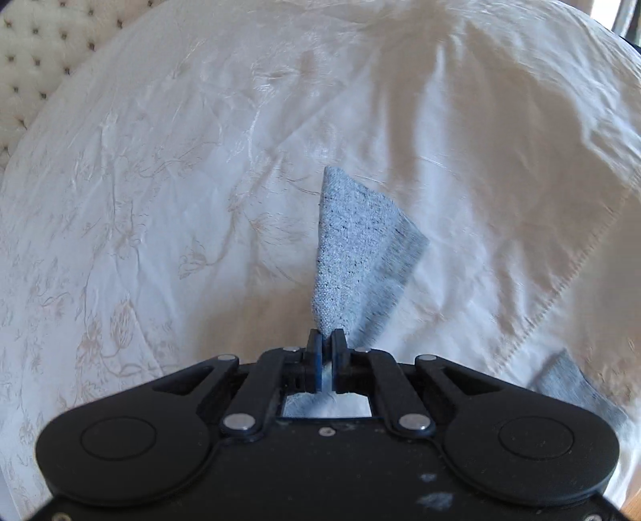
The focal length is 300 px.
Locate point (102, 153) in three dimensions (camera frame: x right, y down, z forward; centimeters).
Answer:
(-49.4, -25.3, 47.4)

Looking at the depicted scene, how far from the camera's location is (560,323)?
221 mm

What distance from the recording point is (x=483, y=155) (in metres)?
0.28

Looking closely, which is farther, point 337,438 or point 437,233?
point 437,233

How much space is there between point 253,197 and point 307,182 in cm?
6.6

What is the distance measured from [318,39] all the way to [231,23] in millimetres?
377

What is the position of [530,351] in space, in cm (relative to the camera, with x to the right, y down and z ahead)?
(18.7, 7.6, 22.4)

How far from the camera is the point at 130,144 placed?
451 millimetres

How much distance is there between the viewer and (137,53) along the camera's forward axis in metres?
0.64

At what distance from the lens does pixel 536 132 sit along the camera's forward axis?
236mm

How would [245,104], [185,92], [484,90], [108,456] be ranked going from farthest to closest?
[185,92] > [245,104] > [484,90] > [108,456]

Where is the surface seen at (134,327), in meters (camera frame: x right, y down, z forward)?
(-0.237, 0.070, 0.303)

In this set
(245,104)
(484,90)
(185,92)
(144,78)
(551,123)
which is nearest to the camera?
(551,123)

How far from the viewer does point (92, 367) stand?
29.2 centimetres

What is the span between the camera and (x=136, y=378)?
279 mm

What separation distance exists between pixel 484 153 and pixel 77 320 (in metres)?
0.59

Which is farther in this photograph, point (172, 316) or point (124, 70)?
point (124, 70)

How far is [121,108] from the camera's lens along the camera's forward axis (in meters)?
0.54

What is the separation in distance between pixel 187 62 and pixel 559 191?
0.79 metres

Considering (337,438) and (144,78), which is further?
(144,78)

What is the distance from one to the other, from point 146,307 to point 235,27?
72.3 centimetres

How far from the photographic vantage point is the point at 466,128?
0.932ft

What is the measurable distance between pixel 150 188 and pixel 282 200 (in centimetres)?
22.8
